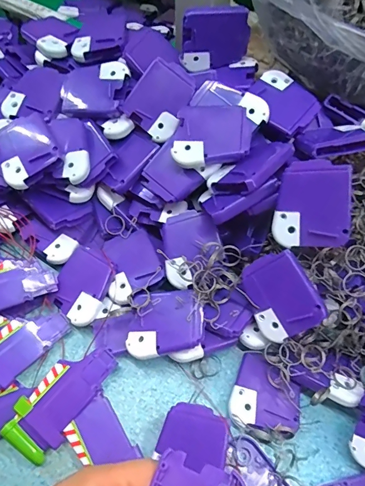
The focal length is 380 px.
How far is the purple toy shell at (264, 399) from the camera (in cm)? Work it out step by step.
Edges: (261, 354), (261, 429)
True span ≈ 5.9 cm
Span in the image = 429 − 354 = 75 px
Depth = focal length × true span ÷ span in the image = 380 × 5.9 ÷ 75 = 29.9 cm
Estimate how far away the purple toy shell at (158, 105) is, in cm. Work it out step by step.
Edges: (182, 68), (141, 128)
True span ≈ 6.4 cm
Span in the image = √((182 − 141)² + (128 − 68)²) = 73 px
Depth = focal length × true span ÷ span in the image = 380 × 6.4 ÷ 73 = 33.3 cm
